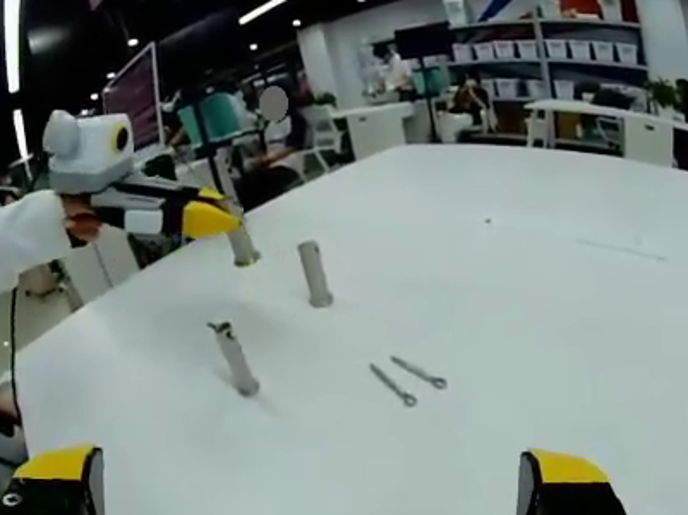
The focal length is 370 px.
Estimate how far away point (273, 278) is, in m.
0.448
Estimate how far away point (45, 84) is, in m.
3.240
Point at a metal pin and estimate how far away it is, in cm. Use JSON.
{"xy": [311, 253], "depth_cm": 34.2}
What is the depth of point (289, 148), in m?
2.505
